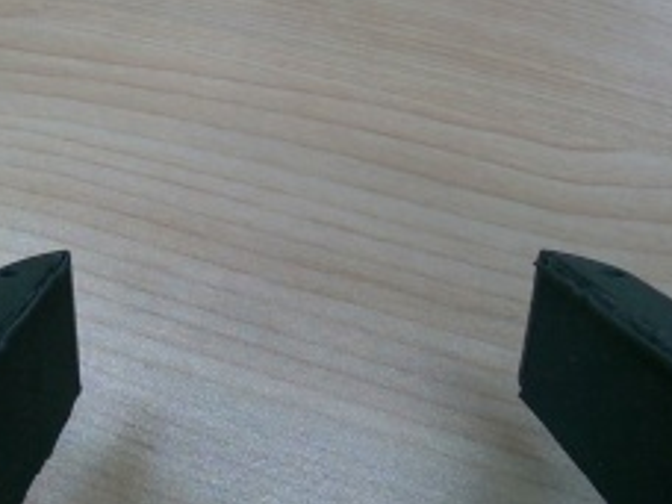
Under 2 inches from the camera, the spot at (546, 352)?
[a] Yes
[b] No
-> [b] No
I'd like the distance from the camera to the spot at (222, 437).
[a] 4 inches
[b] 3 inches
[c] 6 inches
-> [a] 4 inches
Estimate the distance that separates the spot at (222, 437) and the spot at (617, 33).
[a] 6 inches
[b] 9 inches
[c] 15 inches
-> [a] 6 inches
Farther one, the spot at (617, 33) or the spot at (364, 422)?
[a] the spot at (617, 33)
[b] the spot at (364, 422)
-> [a] the spot at (617, 33)
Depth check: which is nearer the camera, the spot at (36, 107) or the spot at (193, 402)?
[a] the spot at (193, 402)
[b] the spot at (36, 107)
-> [a] the spot at (193, 402)
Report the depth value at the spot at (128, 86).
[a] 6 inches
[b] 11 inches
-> [a] 6 inches
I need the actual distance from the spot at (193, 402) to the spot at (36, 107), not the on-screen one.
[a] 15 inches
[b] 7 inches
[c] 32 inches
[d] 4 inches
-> [d] 4 inches
